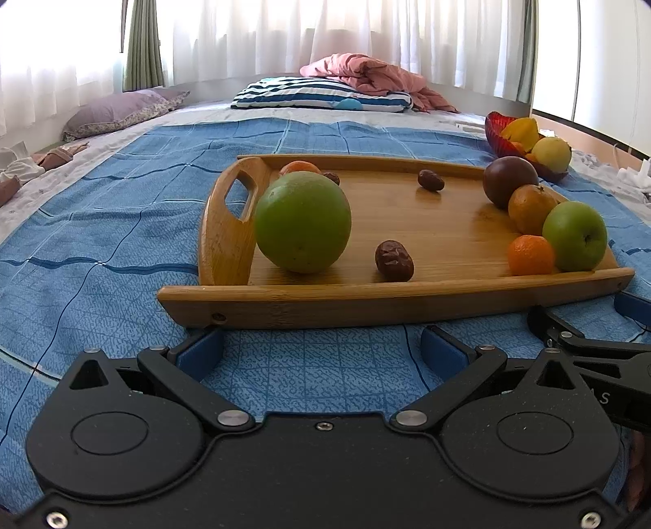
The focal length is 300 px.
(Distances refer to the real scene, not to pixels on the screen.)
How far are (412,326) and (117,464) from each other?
14.8 centimetres

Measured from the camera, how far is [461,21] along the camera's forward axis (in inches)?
48.82

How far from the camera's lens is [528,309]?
165mm

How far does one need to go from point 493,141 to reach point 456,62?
52.45 inches

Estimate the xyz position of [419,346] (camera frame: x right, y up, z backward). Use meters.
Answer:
(0.049, -0.046, -0.146)

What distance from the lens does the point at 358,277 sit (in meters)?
0.189

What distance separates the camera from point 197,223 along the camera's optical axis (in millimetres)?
242

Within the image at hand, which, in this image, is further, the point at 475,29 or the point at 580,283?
the point at 475,29

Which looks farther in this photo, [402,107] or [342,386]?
[402,107]

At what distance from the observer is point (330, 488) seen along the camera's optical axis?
41mm

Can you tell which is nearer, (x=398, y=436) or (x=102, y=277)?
(x=398, y=436)

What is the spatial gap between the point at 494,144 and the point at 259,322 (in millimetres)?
603

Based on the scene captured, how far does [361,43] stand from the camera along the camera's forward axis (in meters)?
1.371

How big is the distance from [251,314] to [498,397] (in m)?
0.117

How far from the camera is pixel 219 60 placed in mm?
1367

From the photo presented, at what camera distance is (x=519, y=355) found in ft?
0.441

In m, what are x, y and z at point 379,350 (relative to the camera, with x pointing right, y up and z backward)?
(0.028, -0.047, -0.145)

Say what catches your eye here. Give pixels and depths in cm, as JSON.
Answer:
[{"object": "dark purple fruit", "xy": [510, 180], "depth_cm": 25.9}, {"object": "green apple", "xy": [574, 236], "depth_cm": 17.2}, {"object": "red bowl", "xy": [495, 132], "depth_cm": 53.8}, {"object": "wooden tray", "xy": [390, 303], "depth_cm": 14.9}, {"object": "large green citrus", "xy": [303, 221], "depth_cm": 16.0}]
